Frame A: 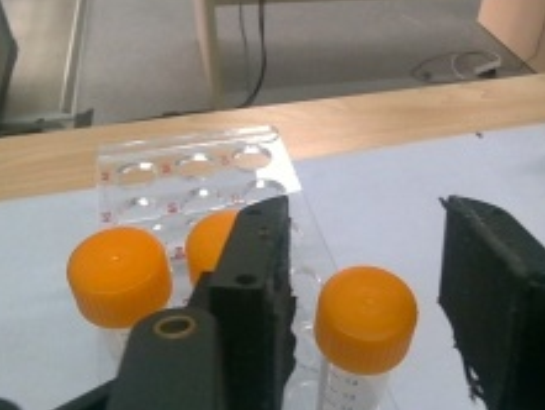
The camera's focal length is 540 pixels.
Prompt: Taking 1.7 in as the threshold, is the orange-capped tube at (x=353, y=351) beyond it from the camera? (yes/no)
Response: yes

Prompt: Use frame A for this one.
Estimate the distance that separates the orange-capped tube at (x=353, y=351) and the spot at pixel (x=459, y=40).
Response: about 84.2 in

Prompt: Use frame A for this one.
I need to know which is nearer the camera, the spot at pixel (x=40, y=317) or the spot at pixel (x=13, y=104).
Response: the spot at pixel (x=40, y=317)

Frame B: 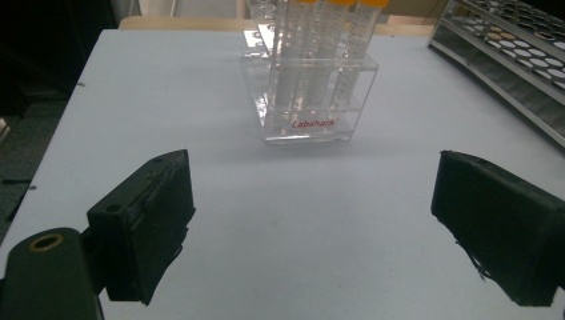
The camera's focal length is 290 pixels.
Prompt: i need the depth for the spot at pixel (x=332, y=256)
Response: about 7.0 in

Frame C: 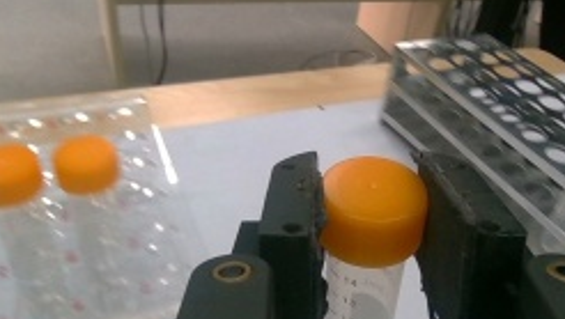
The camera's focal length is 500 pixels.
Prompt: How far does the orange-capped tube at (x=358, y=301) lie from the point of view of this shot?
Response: about 3.9 in

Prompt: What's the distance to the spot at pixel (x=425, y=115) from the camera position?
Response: about 14.8 in

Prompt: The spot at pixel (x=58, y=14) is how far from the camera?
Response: about 86.7 in

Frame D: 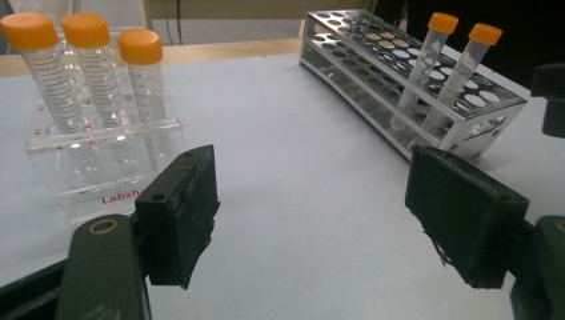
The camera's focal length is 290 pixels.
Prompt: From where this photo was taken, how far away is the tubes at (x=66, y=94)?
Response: about 6.5 in

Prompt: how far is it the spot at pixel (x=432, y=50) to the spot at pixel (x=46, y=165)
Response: about 11.6 in

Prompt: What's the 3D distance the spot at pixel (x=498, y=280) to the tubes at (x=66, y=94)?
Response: about 8.4 in

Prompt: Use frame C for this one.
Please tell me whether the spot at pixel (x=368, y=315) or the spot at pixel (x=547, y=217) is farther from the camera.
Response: the spot at pixel (x=547, y=217)

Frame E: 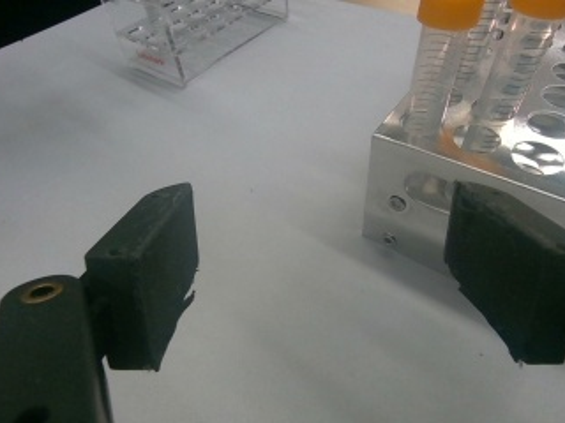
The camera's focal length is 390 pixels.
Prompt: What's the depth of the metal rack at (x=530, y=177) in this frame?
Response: about 5.5 in

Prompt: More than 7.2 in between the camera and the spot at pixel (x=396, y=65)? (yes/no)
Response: yes

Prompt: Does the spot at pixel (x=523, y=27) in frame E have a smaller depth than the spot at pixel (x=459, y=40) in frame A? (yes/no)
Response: yes

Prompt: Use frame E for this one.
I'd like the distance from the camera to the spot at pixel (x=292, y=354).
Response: about 7.0 in

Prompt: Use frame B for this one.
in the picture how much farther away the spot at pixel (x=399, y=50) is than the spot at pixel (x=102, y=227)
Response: about 13.8 in

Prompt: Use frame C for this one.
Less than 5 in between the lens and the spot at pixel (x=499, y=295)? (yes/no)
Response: yes

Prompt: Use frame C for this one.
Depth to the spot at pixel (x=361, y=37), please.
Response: about 89.1 in

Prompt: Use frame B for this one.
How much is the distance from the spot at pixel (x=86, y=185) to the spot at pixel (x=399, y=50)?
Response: about 16.1 in

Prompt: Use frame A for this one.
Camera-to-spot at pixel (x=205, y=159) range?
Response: about 9.0 in

